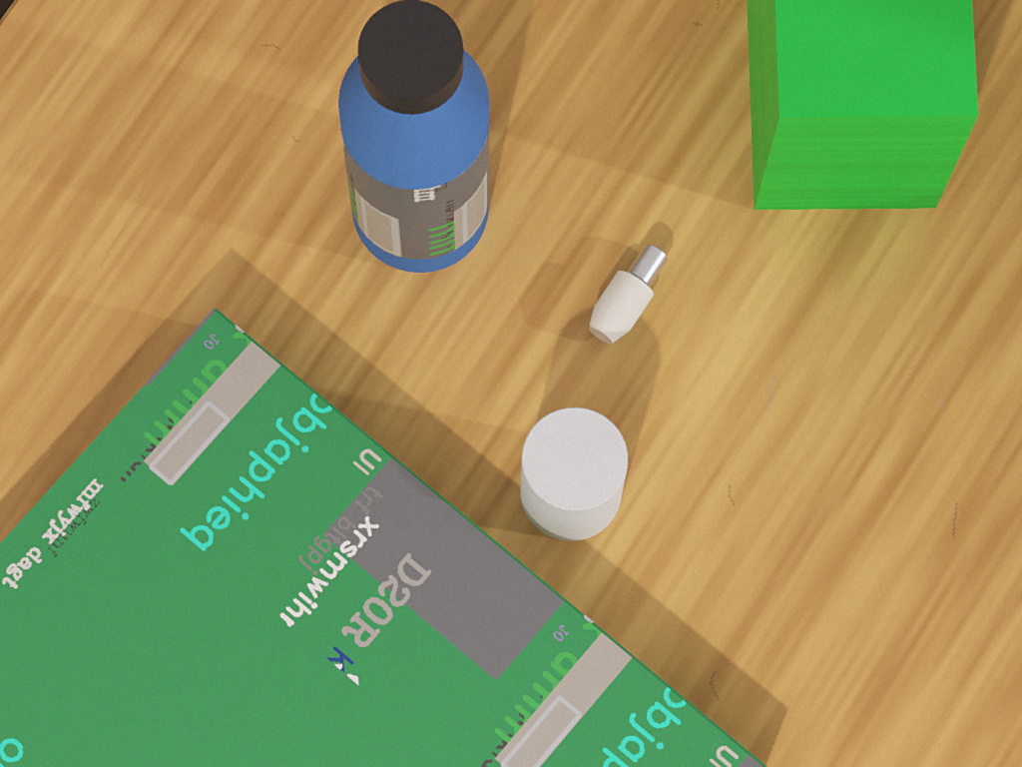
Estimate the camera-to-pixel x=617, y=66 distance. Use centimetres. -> ~101.4cm
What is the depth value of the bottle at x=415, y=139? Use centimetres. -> ~88.5cm
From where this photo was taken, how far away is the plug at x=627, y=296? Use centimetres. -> ~97.8cm
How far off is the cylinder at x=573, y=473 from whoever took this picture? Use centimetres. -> ~93.1cm
